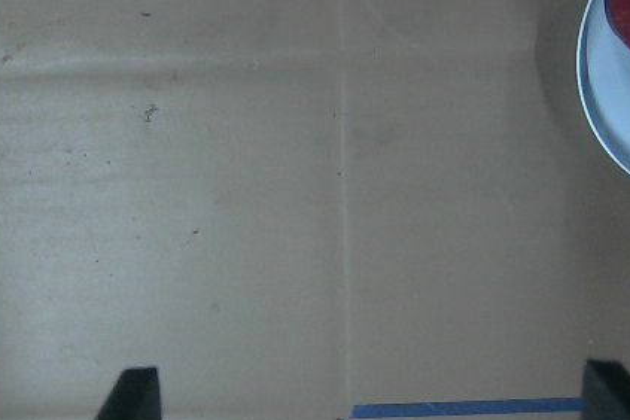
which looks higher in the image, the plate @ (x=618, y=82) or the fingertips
The plate @ (x=618, y=82) is higher in the image.

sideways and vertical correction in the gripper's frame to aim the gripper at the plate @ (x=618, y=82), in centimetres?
You'd move 16.9 cm to the right and 6.1 cm up.

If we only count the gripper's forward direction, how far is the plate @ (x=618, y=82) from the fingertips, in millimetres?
The plate @ (x=618, y=82): 267 mm.

